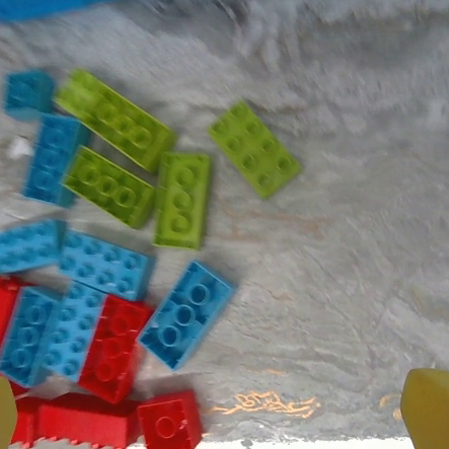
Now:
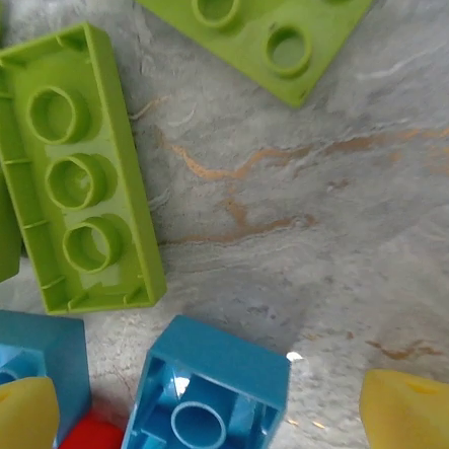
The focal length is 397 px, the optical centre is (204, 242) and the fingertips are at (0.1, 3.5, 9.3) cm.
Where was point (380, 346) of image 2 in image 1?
[272, 293]
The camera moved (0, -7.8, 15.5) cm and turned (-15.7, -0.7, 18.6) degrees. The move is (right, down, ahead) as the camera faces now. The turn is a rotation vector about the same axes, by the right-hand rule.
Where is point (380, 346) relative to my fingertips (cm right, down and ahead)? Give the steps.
In image 1: (272, 293)
Lens distortion: small
Corrected for the turn = (272, 293) rotated by (15.7, 0.7, -18.6) degrees = (273, 160)
Parallax in y = 160 - 346 = -186 px
Pixels from centre = 160 - 242 = -82 px
Depth = (focal length * move down - pixels from centre * move ahead) / parallax = (397 * (-7.8) - (-82) * 15.5) / (-186) = (-3096.6 - (-1271)) / (-186) = -1825.6 / (-186) = 9.8 cm
Right of the camera = (x - centre x) * depth / focal length = (380 - 204) * 9.8 / 397 = 4.3 cm
Down from the camera = (y - centre y) * depth / focal length = (346 - 242) * 9.8 / 397 = 2.6 cm
From the fingertips = (right, down, depth) - fingertips = (4.3, 2.6, 9.8) - (0.1, 3.5, 9.3) = (4.2, -0.9, 0.5) cm
Between the fingers? maybe
